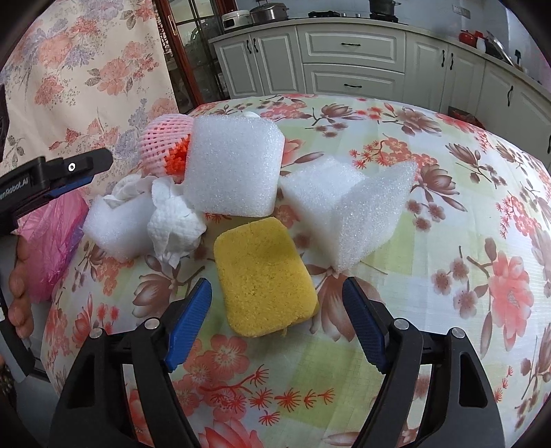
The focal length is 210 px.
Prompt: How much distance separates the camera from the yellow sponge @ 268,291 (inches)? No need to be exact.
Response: Somewhere near 4 in.

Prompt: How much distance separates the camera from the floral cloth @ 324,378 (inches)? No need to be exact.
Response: Somewhere near 4 in.

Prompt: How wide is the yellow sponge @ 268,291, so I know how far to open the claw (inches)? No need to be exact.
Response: 2 in

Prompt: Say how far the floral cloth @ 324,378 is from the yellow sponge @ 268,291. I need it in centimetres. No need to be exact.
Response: Around 6 cm.

